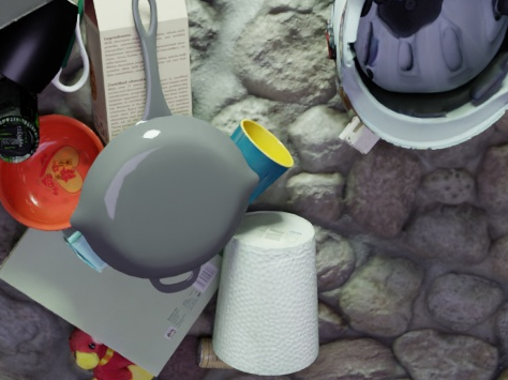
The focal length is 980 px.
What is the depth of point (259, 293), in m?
1.125
